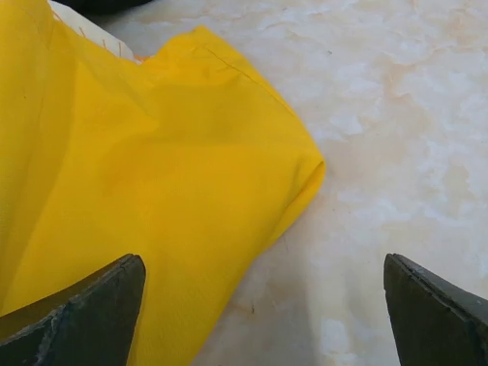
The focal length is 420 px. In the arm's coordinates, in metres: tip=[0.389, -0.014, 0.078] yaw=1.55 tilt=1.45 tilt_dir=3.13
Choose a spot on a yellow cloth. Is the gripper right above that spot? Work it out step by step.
Yellow cloth: at (87, 163)
Going straight down, the gripper lands at: (269, 321)
Offset right in the picture ≈ -0.074 m
Offset up in the picture ≈ 0.049 m
Picture right, in the arm's axes = (cos(yaw), sin(yaw)) = (cos(1.55), sin(1.55)) = (0.021, 1.000)
Picture up, in the arm's axes = (-sin(yaw), cos(yaw)) = (-1.000, 0.021)
Move = offset right * picture right + offset up * picture up = -0.074 * (0.021, 1.000) + 0.049 * (-1.000, 0.021) = (-0.051, -0.073) m
New position = tip + move = (0.389, -0.014) + (-0.051, -0.073) = (0.338, -0.087) m
Length of the move = sqrt((-0.051)^2 + (-0.073)^2) = 0.089 m
Lined up (within 0.02 m)? 0.089 >= 0.02, so no
